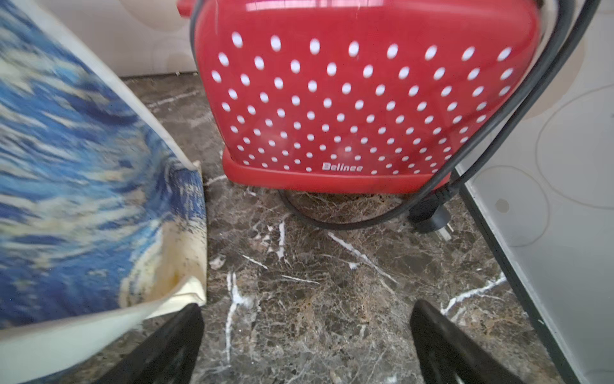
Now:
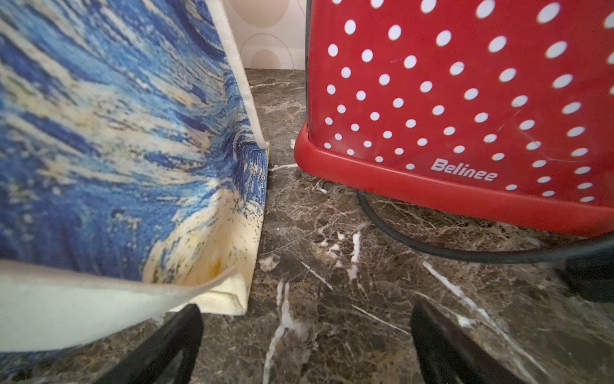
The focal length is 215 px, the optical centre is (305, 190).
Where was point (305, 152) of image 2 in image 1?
[231, 169]
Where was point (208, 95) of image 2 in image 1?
[133, 160]
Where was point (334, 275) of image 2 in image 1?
[267, 258]
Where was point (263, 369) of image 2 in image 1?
[225, 334]
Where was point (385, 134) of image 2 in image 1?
[283, 153]
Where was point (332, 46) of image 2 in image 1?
[224, 104]
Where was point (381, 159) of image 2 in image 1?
[288, 167]
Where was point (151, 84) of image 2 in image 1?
[87, 179]
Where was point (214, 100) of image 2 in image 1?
[139, 160]
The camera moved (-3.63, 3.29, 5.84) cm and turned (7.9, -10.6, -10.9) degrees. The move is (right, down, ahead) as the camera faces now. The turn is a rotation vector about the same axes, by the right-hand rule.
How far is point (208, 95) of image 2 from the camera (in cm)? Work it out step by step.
In image 1: (133, 160)
Lens distortion: small, but non-square pixels can throw off triangulation
Depth by eye ≈ 12.7 cm
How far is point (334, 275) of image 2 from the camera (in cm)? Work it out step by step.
In image 1: (267, 258)
Lens distortion: small, but non-square pixels can throw off triangulation
Depth by eye ≈ 16.7 cm
